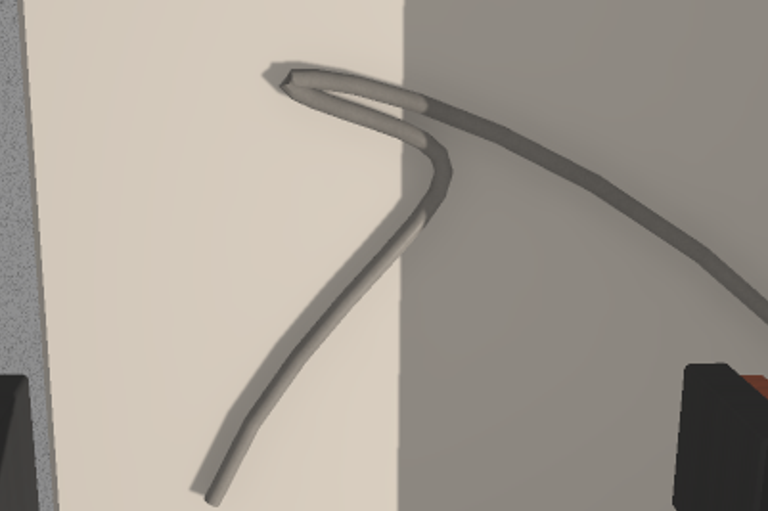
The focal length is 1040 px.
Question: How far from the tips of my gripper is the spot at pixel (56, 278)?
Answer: Looks like 14.1 centimeters.

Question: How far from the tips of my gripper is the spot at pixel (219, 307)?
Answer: Looks like 12.8 centimeters.

